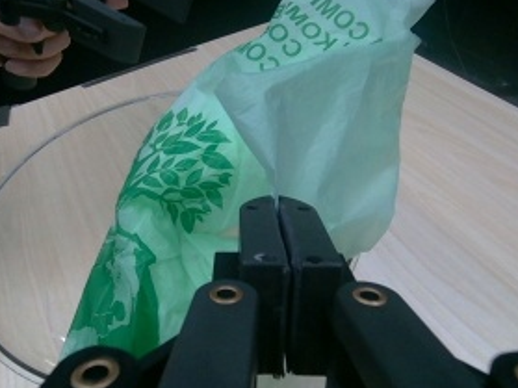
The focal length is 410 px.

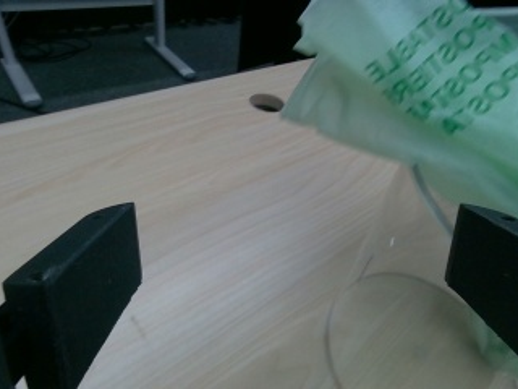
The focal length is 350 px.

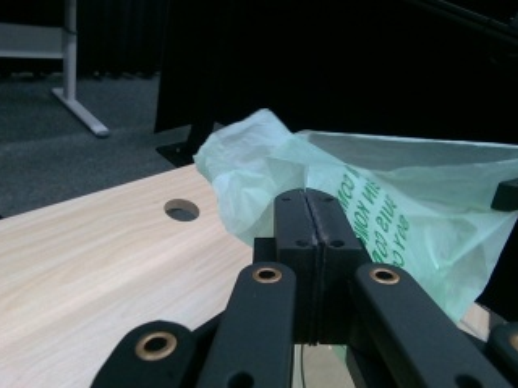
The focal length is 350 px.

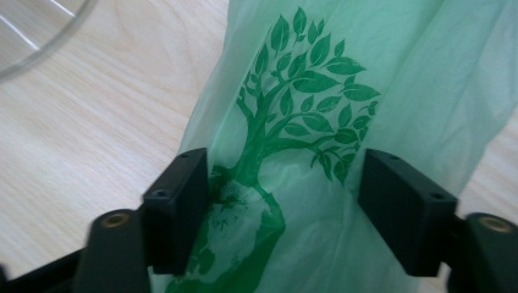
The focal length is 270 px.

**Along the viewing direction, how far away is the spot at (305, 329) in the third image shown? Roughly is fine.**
about 0.08 m

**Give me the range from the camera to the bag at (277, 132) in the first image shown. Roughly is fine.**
about 0.12 m

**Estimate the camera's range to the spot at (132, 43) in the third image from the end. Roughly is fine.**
about 2.08 m

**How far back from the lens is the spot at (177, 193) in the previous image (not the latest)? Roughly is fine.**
about 0.53 m

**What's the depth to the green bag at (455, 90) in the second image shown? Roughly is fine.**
about 0.16 m

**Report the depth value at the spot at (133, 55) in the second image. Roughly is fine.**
about 1.97 m

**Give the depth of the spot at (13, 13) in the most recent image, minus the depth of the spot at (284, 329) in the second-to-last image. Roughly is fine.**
0.07 m

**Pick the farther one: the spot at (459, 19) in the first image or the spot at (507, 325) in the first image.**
the spot at (459, 19) in the first image

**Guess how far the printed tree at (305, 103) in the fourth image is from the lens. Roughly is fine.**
about 0.10 m

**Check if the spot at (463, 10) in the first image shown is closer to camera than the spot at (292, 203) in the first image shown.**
nope

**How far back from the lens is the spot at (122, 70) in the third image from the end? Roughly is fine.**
about 1.84 m

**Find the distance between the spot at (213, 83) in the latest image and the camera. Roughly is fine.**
about 0.10 m

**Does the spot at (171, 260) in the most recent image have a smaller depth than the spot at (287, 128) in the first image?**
yep

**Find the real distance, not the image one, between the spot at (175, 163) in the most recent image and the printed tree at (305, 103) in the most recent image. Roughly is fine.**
about 0.05 m

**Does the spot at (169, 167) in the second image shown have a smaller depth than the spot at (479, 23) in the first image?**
yep

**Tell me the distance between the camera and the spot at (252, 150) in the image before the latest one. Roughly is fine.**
about 0.18 m

